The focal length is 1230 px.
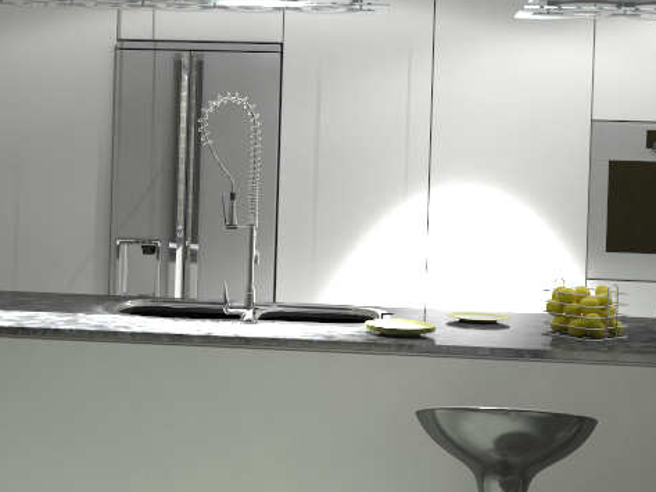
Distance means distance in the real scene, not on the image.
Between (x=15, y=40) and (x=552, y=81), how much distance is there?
95.8 inches

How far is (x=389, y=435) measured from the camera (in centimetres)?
367

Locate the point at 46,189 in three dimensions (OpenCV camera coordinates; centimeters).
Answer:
(-129, -26, 558)

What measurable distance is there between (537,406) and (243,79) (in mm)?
2401

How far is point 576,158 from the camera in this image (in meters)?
5.47

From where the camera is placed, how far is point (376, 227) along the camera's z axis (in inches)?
218

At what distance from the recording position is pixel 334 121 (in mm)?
5502

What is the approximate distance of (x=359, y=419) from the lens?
12.0ft

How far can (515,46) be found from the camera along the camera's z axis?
17.9ft

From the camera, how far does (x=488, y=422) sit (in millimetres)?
3008

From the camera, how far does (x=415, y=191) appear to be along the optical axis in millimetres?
5508

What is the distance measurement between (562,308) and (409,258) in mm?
1644

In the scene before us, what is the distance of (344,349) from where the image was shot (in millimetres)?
3663

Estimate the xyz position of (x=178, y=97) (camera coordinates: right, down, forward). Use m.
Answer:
(-0.67, -0.67, 5.46)

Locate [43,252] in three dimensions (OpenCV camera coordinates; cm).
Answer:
(-131, 3, 560)

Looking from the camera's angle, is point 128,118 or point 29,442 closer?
point 29,442

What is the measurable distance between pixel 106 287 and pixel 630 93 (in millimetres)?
2498

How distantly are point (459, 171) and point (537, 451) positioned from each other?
258 cm

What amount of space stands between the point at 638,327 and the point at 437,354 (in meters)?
0.91
